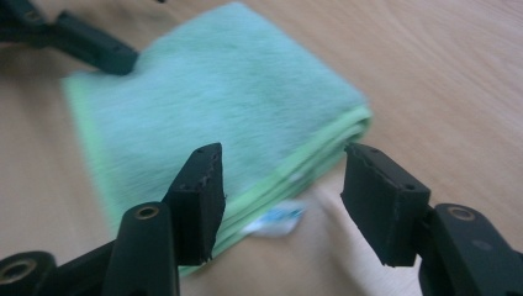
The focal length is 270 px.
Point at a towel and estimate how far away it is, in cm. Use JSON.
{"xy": [216, 105], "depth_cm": 14.5}
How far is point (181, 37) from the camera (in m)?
0.173
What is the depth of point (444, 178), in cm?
13.1
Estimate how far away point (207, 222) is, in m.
0.075
